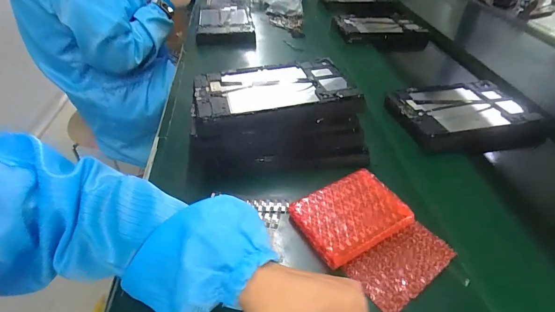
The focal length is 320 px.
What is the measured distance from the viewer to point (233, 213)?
26.1 centimetres

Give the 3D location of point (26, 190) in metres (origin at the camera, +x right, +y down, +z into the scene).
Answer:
(-0.198, 0.028, 0.253)

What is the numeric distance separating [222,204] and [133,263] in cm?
9.5

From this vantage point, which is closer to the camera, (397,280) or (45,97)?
(397,280)

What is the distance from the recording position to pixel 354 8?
41.88 inches

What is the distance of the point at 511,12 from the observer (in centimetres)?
108.0

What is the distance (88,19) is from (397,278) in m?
0.760

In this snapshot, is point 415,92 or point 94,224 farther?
point 415,92

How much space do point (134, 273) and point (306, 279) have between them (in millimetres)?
152

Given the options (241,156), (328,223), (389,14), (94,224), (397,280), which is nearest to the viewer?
(94,224)

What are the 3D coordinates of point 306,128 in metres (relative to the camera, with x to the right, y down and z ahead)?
(0.041, -0.039, 0.445)

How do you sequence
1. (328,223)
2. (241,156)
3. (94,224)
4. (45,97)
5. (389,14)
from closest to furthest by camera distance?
(94,224)
(328,223)
(241,156)
(389,14)
(45,97)

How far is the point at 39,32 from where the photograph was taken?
718 mm

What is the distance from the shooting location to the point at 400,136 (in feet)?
1.899

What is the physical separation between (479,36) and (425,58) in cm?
42.3

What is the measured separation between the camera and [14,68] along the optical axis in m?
1.040

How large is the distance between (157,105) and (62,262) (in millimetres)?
635

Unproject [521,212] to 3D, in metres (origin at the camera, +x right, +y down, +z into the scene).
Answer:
(0.426, 0.099, 0.558)

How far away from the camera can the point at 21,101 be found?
3.545 feet

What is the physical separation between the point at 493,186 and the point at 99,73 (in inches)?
35.21

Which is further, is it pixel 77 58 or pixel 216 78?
pixel 77 58

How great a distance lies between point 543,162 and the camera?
1.768 ft

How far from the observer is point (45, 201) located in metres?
0.262
